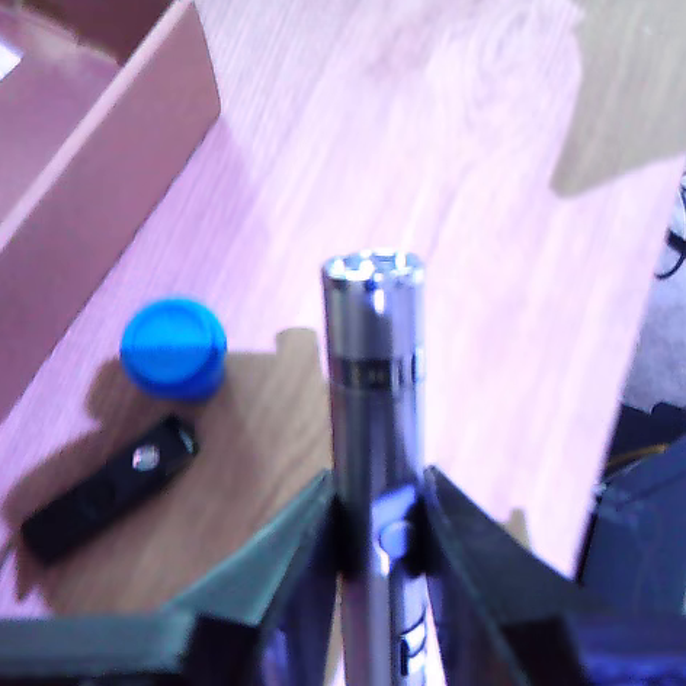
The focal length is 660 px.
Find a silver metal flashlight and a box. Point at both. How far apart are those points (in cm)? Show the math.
Silver metal flashlight: at (372, 289), depth ~ 9.8 cm
Box: at (57, 166), depth ~ 22.7 cm
Gap across the image ~ 11.9 cm
Depth gap = 22.7 - 9.8 = 12.9 cm
Total distance = sqrt(gap across the image**2 + depth gap**2) = sqrt(11.9**2 + 12.9**2) = 17.6 cm
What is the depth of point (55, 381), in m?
0.274
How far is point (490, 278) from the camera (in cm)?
29.2
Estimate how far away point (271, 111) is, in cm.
31.7
